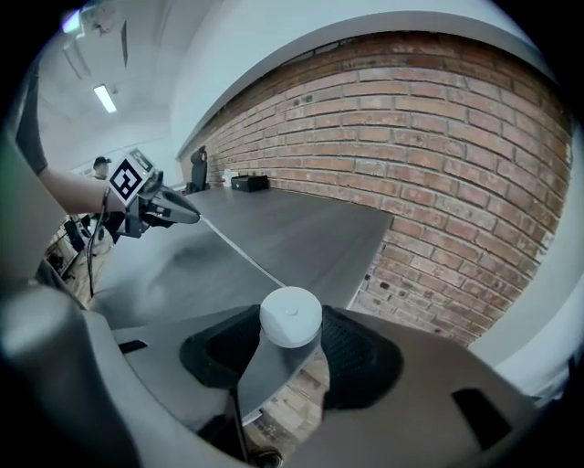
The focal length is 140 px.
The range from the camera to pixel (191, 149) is 187cm.
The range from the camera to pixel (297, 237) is 31cm.
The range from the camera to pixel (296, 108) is 51cm.
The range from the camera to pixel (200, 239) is 30cm.
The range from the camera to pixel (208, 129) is 118cm.
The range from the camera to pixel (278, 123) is 61cm.
